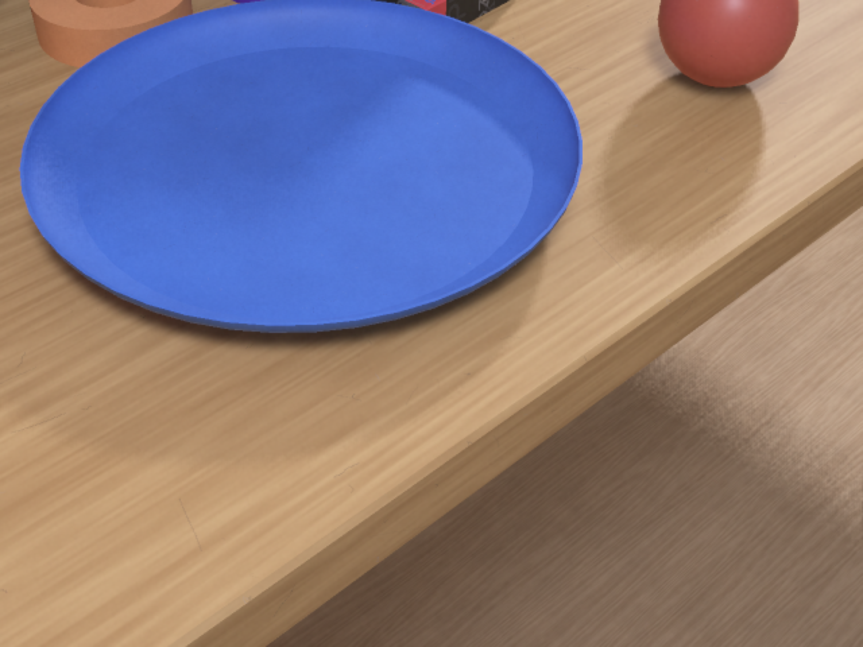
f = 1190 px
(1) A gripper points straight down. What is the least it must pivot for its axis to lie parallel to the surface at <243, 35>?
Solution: 58°
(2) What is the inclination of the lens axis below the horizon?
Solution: 44°
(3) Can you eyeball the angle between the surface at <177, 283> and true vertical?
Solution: 90°
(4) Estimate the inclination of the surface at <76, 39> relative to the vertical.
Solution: 0°
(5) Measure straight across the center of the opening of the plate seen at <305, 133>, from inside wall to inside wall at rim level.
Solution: 20 centimeters
